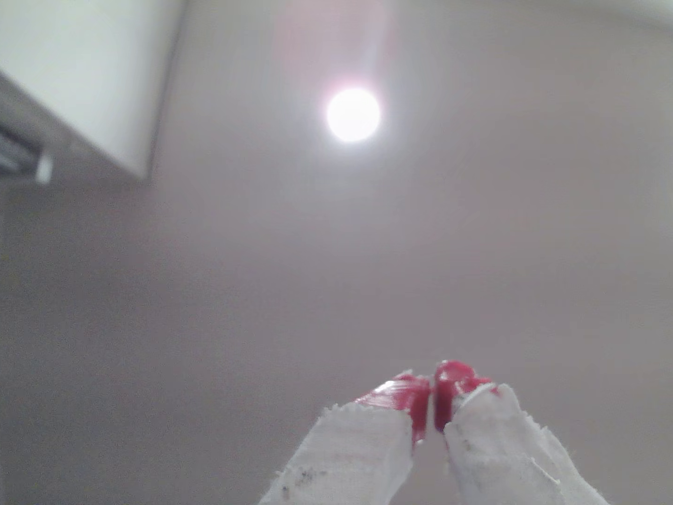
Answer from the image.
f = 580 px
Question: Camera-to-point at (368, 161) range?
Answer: Approximately 0.855 metres.

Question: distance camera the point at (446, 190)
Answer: Approximately 0.842 metres.

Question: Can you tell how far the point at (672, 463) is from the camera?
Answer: Approximately 0.755 metres.

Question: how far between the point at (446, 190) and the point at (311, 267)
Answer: Approximately 0.227 metres.

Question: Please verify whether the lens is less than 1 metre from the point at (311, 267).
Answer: Yes.

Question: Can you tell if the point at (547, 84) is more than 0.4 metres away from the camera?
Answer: Yes.

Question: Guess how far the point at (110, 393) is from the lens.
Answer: Approximately 0.834 metres.

